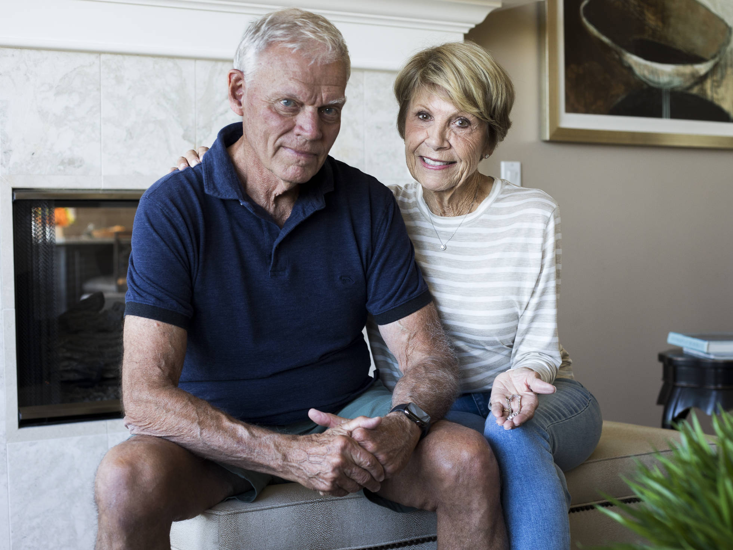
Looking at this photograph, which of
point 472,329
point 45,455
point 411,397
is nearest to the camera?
point 411,397

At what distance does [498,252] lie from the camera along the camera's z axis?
1.45 m

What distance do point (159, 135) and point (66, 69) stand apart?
0.32 m

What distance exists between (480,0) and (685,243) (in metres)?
1.36

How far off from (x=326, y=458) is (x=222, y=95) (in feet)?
4.75

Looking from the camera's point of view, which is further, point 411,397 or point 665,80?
point 665,80

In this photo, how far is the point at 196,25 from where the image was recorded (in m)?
2.08

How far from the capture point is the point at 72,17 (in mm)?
1973

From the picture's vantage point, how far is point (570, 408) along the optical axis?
1.36m

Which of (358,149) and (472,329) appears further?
(358,149)

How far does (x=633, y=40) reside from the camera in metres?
2.65

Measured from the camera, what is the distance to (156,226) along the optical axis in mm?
1223

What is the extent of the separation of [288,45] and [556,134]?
1.58 metres

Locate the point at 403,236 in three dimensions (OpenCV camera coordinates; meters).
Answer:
(0.08, -0.08, 1.44)

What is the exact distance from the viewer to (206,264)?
1257mm

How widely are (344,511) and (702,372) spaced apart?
4.26ft

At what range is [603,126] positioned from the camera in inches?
103

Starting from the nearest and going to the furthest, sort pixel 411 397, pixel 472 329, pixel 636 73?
1. pixel 411 397
2. pixel 472 329
3. pixel 636 73

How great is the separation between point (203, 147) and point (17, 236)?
2.83 ft

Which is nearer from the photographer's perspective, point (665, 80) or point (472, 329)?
point (472, 329)

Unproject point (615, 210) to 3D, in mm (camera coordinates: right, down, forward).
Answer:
(1001, -259, 2713)

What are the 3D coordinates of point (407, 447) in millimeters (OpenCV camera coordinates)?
(68, 289, 1135)

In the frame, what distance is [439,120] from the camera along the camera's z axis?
1.45m
